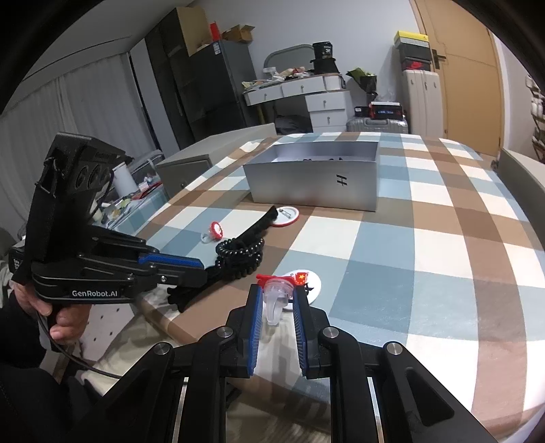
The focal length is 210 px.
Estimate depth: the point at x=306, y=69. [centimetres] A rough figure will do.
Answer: 160
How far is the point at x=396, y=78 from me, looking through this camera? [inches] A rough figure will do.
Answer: 52
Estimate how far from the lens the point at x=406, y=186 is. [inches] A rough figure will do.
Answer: 11
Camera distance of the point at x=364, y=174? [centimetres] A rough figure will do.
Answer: 21
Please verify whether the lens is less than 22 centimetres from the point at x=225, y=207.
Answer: No
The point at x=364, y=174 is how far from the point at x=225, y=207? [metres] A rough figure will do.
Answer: 0.22
